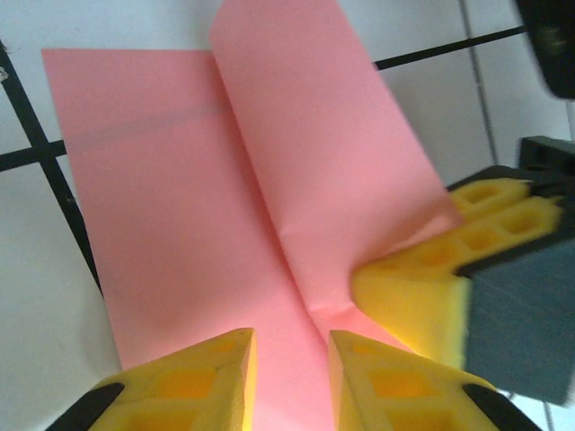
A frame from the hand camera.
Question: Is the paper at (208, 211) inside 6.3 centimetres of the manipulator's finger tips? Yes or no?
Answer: Yes

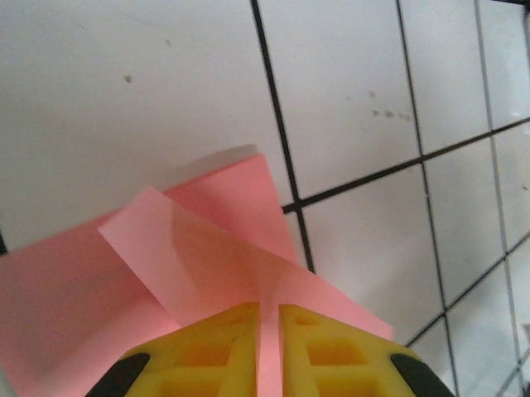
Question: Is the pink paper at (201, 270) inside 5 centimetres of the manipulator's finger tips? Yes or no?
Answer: Yes

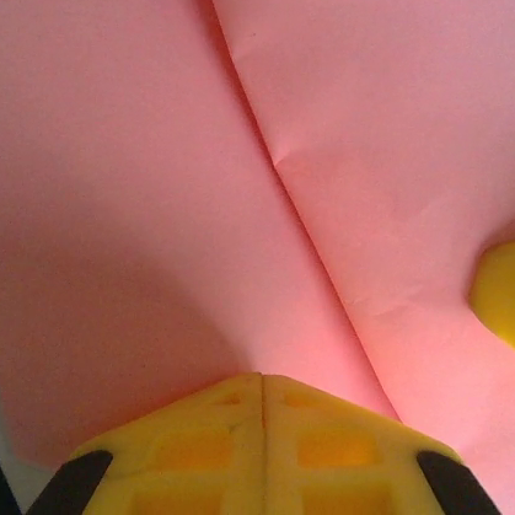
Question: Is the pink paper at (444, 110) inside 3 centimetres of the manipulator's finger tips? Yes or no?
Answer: No

